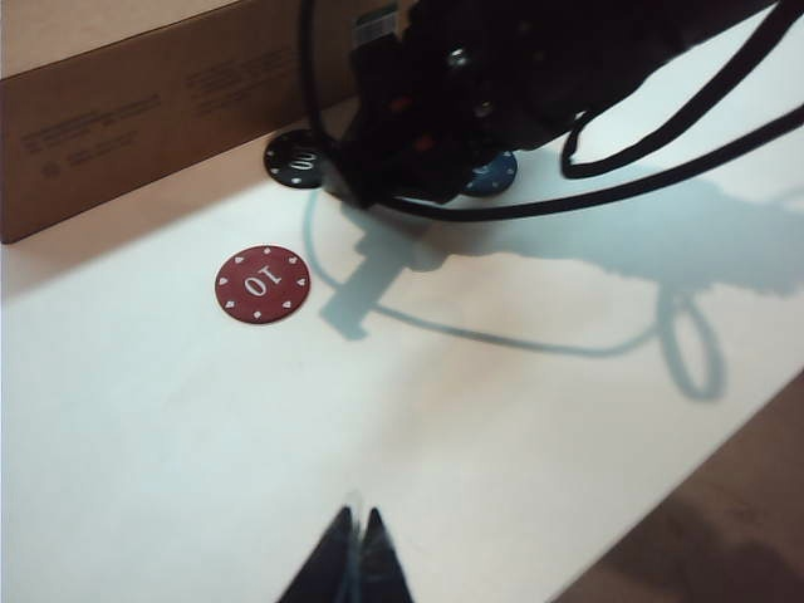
Q1. Width across the red chip, please. [centimeters] Leave out the unit.
A1. 3.9

